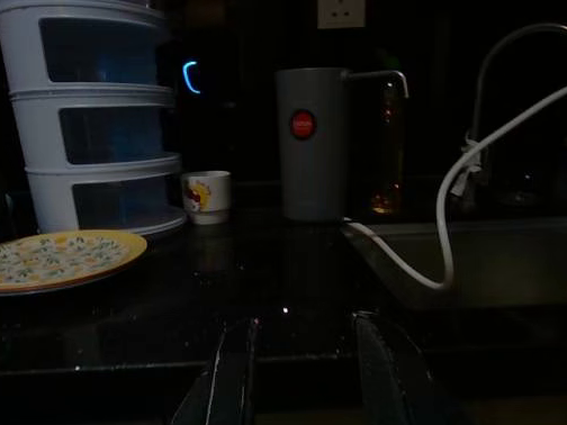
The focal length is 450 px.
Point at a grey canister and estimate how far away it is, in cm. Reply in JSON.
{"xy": [311, 92], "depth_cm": 68.3}
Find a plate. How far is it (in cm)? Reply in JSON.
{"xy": [53, 261], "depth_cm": 53.9}
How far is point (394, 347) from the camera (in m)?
0.088
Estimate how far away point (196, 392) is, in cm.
7.9
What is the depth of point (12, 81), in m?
0.608
